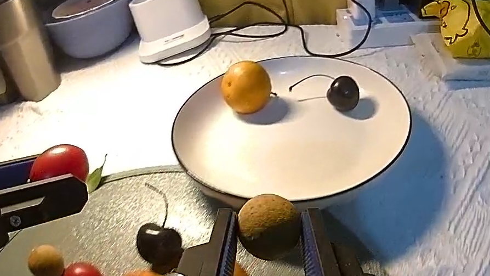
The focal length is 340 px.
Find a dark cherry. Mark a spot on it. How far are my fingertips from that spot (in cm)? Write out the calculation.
Where the fingertips would meet: pixel (270, 222), depth: about 12.9 cm
Dark cherry: pixel (343, 94), depth: about 26.6 cm
Forward = object depth - fingertip depth = 26.6 - 12.9 = 13.7 cm
Right of the fingertips: about 5.9 cm
Down from the fingertips: about -6.5 cm
Total distance = sqrt(forward^2 + right^2 + down^2) = sqrt(13.7^2 + 5.9^2 + (-6.5)^2) = 16.3 cm
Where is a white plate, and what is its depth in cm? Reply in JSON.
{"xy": [309, 153], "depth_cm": 24.7}
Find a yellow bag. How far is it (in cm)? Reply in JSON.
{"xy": [462, 32], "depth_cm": 28.4}
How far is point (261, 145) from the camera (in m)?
0.260
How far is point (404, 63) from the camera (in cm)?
33.2
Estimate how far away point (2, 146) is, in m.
0.316
